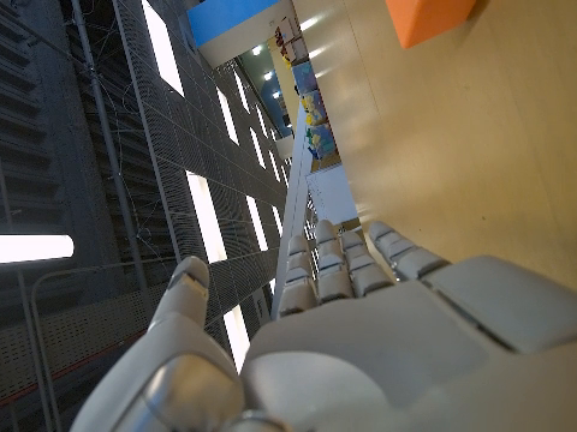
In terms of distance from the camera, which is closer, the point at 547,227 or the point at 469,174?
the point at 547,227

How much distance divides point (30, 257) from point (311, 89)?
193.61 inches

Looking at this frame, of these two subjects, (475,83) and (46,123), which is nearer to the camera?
(475,83)

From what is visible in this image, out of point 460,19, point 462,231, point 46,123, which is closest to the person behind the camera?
point 460,19

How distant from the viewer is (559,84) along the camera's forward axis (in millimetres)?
151

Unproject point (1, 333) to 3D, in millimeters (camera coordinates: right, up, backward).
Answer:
(-1518, -569, -1227)

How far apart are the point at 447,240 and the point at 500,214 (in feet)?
0.364

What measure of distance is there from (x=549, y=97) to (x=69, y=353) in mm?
2244

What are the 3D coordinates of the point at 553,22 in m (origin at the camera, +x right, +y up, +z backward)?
(0.124, 0.084, -0.146)

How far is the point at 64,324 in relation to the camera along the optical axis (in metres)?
1.557

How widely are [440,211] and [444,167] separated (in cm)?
5.8

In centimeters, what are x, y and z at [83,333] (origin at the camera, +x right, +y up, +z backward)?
(-141.6, -74.3, -166.2)

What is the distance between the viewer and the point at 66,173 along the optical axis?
8.237ft

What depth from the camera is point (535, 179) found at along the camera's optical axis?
0.594 feet

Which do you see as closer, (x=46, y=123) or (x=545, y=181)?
(x=545, y=181)

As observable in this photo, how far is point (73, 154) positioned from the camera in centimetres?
253.1

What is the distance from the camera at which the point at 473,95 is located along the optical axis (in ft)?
0.715

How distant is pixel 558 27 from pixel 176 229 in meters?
2.948

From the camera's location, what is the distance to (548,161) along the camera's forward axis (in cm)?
16.9

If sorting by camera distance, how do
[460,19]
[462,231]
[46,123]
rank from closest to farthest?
[460,19] < [462,231] < [46,123]

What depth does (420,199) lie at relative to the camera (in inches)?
15.12

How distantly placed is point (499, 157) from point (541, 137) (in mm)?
39

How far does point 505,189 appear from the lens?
211 mm
